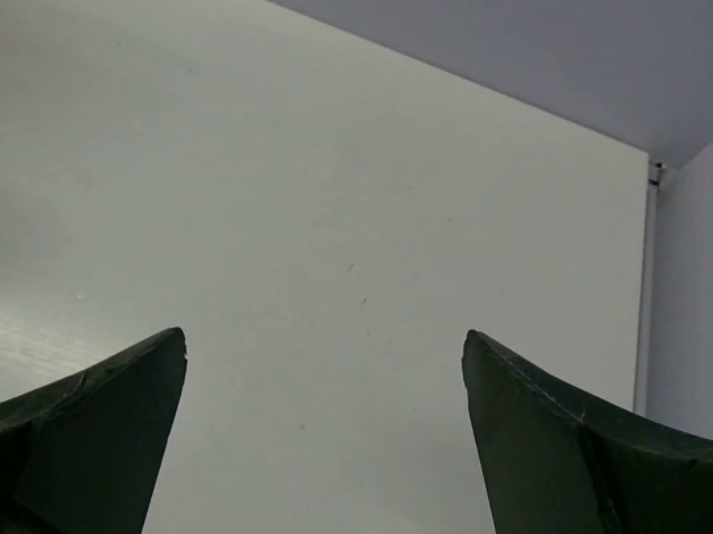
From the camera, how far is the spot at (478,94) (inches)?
Approximately 24.2 inches.
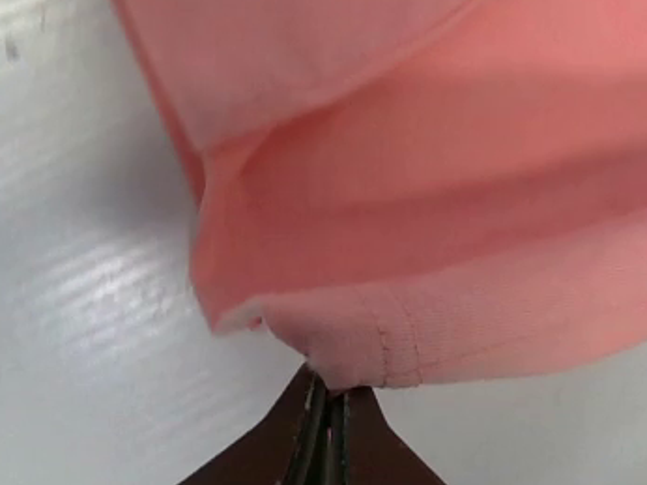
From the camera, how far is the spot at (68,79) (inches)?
Approximately 7.6 inches.
